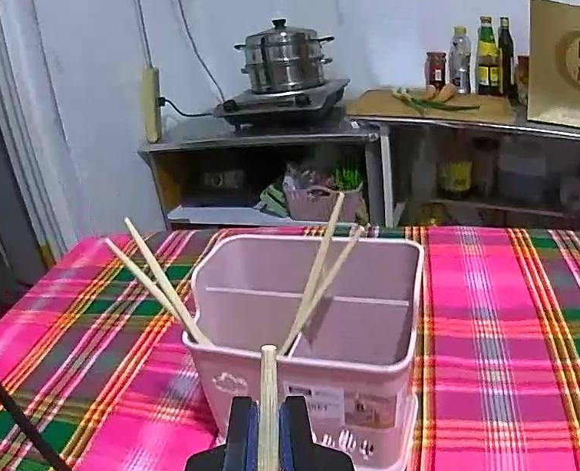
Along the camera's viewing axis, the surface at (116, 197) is 135.9 centimetres out.
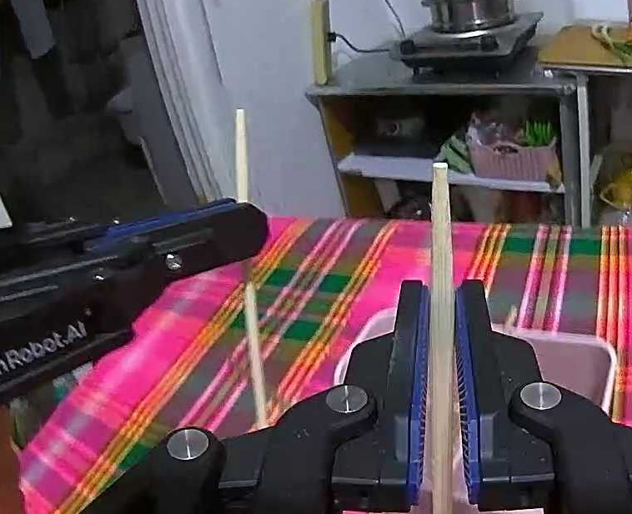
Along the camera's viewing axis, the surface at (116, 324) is 11.8 centimetres out.
